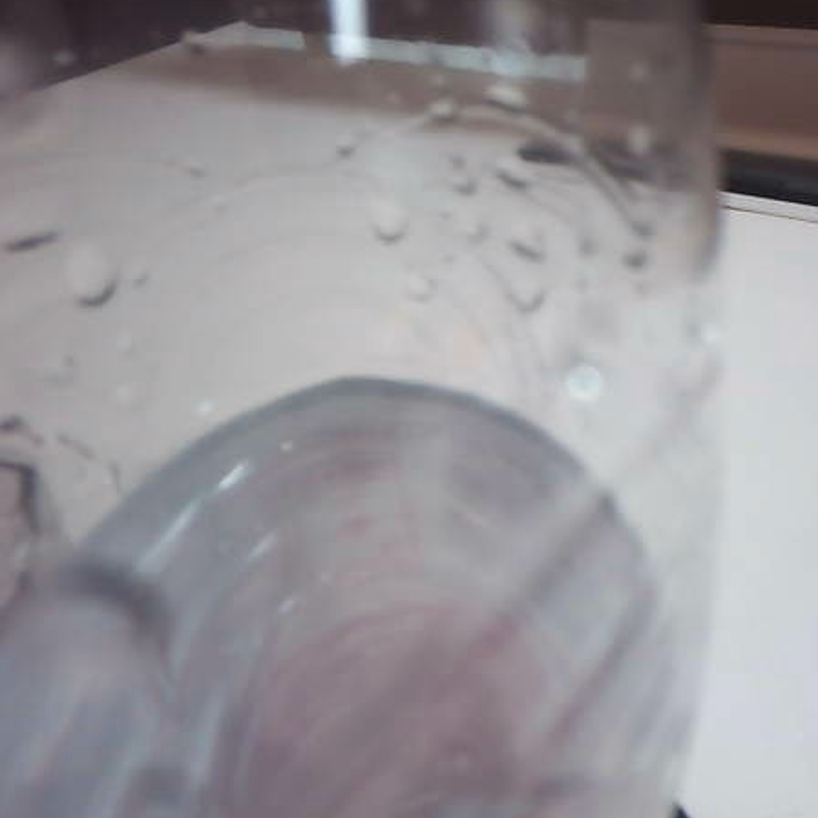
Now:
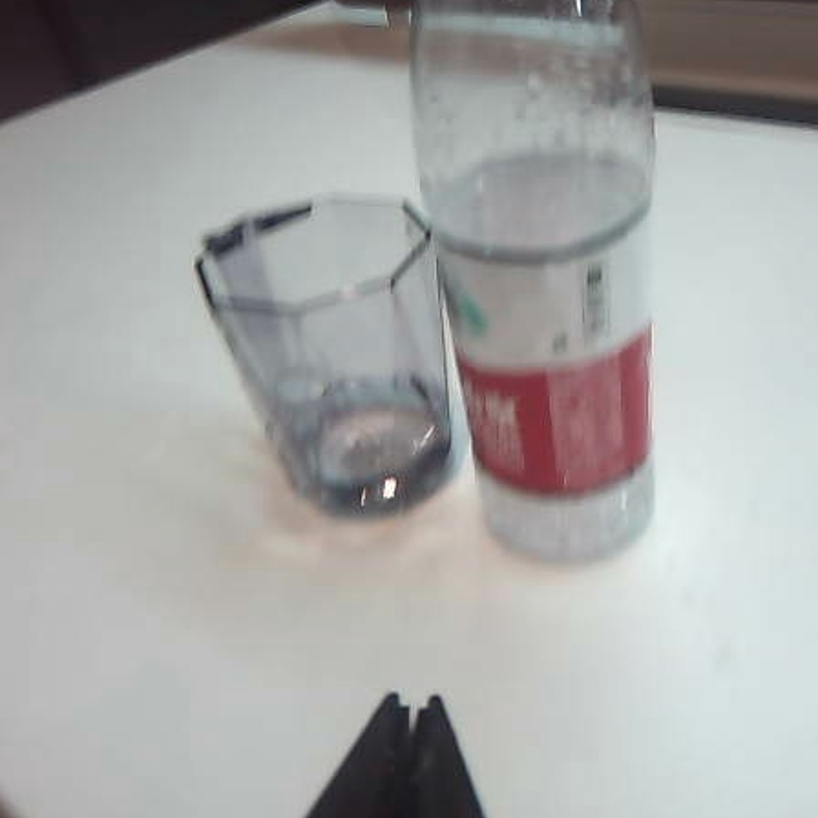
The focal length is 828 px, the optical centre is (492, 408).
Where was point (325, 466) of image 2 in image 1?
out of view
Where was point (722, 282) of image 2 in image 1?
[734, 492]
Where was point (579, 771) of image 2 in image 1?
out of view
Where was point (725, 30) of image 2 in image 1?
[721, 78]
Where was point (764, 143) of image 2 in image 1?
[780, 238]
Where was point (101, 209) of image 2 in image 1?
out of view
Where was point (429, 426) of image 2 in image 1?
out of view
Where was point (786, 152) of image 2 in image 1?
[813, 254]
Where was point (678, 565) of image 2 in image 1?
out of view
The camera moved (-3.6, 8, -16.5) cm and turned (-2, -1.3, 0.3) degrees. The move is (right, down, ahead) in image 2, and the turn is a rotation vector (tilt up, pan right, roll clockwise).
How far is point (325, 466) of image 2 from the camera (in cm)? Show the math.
In image 1: out of view, so can't triangulate
Depth by eye ≈ 29.9 cm
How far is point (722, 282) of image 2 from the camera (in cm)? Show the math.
In image 1: (734, 492)
Lens distortion: small
Without the rotation = (734, 492) rotated by (2, 1.3, -0.3) degrees = (754, 462)
Parallax in y = 462 − 282 = 180 px
Pixels from centre = 462 − 408 = 54 px
Depth = (focal length × move down − pixels from centre × move ahead) / parallax = (828 × 8 − 54 × (-16.5)) / 180 = (6624 − (-891)) / 180 = 7515 / 180 = 41.8 cm
